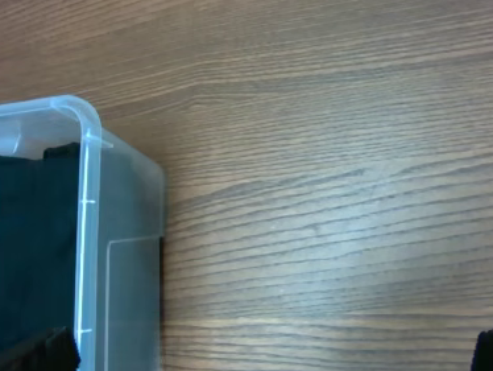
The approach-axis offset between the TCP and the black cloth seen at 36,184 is 25 centimetres.
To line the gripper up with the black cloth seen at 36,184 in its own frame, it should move 20 centimetres left and 7 centimetres down.
